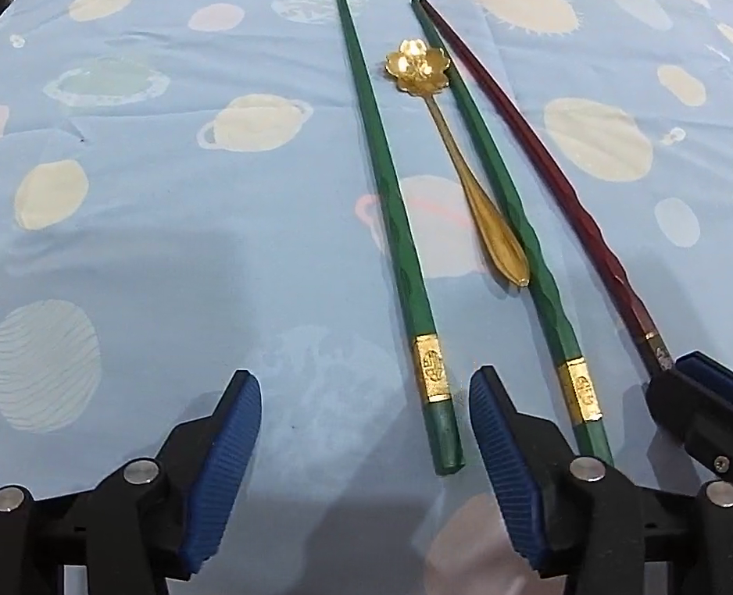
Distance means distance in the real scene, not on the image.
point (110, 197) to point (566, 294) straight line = 16.6 cm
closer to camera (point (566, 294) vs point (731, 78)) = point (566, 294)
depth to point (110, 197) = 15.8 cm
